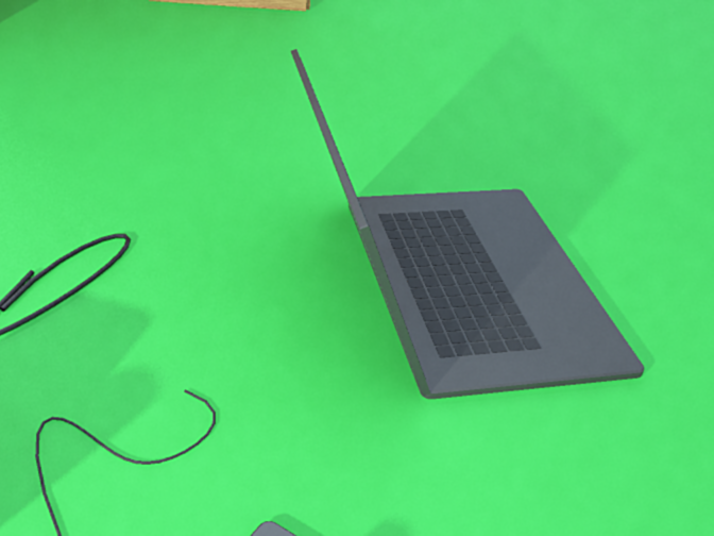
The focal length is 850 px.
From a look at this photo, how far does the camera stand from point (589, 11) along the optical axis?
5.810 feet

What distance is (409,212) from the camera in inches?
42.49

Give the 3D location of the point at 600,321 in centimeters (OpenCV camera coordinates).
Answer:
(26.7, 5.9, 93.6)

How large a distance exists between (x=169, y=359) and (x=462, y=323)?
308mm

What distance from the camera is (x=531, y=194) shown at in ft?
3.817

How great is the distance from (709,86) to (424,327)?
35.48 inches

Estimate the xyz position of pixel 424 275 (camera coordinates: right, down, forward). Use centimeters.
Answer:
(7.7, 0.9, 97.3)

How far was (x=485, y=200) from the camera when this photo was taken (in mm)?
1117

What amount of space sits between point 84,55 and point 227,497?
36.61 inches

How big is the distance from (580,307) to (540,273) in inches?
2.69

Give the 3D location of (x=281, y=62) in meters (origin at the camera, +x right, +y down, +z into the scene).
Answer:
(-0.129, -0.348, 1.441)

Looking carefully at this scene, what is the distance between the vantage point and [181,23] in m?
1.538

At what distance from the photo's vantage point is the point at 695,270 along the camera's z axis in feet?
3.446

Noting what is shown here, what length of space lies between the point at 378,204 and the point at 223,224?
0.651 feet

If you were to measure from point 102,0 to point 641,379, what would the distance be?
121.9 cm

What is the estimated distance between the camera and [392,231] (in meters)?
1.040

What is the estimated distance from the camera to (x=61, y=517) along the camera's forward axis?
692 mm

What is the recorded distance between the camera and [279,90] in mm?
1353
